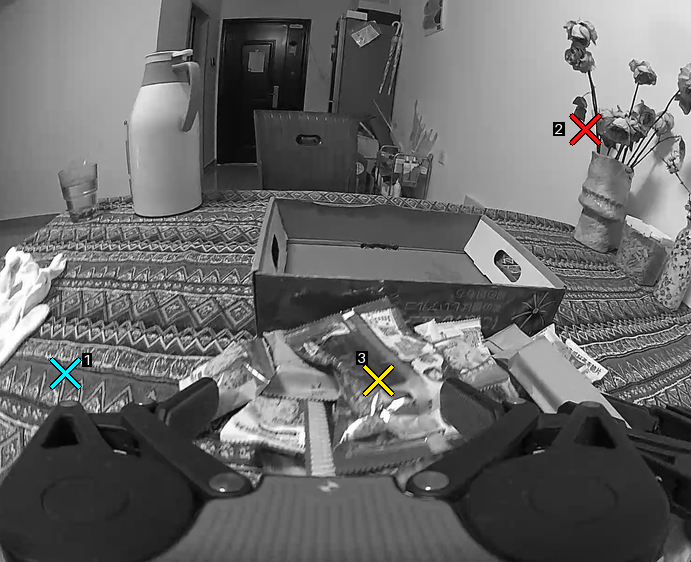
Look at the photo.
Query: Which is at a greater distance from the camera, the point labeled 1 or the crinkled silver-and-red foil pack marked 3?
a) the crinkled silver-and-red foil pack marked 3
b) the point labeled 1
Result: b) the point labeled 1
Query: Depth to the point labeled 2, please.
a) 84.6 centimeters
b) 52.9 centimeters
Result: a) 84.6 centimeters
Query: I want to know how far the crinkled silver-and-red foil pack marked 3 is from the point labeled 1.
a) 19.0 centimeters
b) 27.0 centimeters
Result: b) 27.0 centimeters
